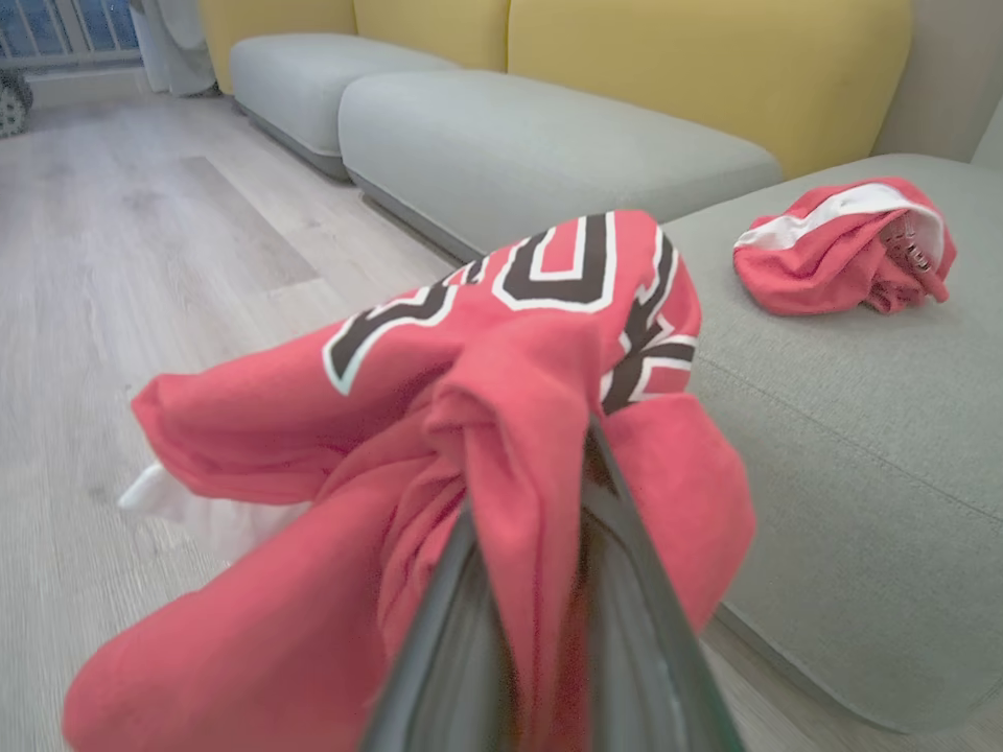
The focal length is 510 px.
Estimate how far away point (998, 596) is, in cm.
34.0
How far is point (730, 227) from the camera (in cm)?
63.4
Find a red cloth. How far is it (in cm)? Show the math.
Location: (855, 249)
Edges: (834, 186), (852, 308)
Span in pixels = sqrt((852 - 834)**2 + (308 - 186)**2) = 123 px
Actual span ~ 11.1 cm
Distance = focal length * actual span / span in pixels = 510 * 11.1 / 123 = 46.0 cm
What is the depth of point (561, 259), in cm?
10.6
